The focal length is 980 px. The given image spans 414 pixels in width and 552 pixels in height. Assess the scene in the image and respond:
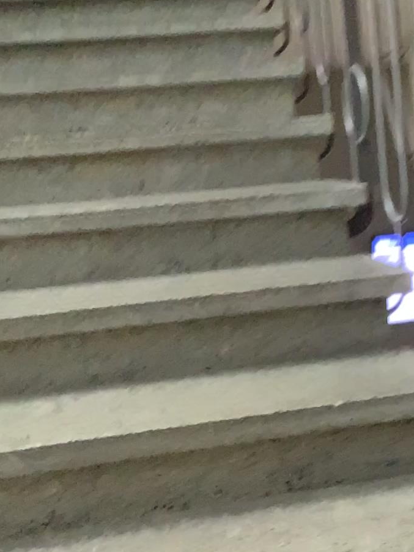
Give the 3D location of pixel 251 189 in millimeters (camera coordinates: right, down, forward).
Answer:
(100, -195, 2205)

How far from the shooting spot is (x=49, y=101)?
2606 millimetres

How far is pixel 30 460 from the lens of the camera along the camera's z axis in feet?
5.21

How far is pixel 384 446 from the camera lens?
1.69 m

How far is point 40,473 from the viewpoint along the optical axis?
160 centimetres

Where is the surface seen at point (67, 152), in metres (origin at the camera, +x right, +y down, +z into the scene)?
(-0.34, -0.30, 2.41)

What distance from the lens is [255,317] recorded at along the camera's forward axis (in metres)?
1.93

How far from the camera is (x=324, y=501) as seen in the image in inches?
63.5

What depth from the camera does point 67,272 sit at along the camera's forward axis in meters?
2.13

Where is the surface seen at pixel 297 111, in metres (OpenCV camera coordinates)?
(0.24, -0.44, 2.60)

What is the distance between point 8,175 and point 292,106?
771mm

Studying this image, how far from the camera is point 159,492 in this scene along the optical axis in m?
1.63

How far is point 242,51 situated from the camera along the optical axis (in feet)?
9.62
